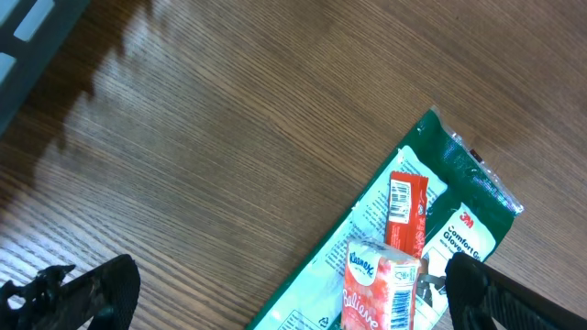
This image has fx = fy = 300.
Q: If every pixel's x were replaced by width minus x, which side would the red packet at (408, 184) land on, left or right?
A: left
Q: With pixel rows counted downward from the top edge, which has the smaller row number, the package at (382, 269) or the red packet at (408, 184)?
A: the red packet
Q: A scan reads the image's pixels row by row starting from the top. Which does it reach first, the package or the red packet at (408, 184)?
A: the red packet
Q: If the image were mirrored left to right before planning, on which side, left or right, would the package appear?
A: left
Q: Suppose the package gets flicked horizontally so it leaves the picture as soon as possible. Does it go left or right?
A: right
